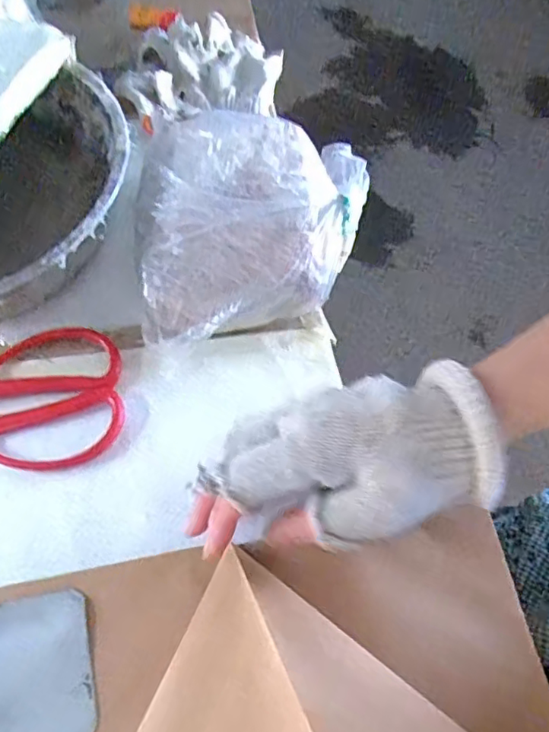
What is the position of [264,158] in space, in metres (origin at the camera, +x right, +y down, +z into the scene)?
(-0.006, -0.140, 0.386)

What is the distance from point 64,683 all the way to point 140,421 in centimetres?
15.1

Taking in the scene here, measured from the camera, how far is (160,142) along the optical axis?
0.401 meters

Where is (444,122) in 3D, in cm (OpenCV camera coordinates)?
(43.2, -62.0, 145.7)

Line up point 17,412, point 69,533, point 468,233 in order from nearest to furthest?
point 69,533 < point 17,412 < point 468,233

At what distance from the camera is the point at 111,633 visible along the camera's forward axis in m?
0.309

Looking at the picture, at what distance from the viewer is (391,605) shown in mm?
316

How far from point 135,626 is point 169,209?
24.9 centimetres

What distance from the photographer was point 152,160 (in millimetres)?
395

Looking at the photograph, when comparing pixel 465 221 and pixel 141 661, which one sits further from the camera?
pixel 465 221

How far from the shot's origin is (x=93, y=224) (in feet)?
1.159

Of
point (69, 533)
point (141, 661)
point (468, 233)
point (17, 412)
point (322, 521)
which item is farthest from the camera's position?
point (468, 233)

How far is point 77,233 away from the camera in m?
0.347

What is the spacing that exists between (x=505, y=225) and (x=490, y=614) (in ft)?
3.992

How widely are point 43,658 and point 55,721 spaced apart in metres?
0.030

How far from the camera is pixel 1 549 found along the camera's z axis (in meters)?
0.330

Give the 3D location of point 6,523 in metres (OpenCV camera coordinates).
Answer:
(-0.159, 0.093, 0.339)

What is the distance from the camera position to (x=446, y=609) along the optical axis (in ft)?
1.050

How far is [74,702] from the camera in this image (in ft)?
0.956

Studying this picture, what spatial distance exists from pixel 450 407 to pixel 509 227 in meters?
1.222

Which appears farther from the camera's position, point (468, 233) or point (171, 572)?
point (468, 233)

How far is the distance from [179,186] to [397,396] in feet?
0.653

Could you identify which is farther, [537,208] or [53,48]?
[537,208]
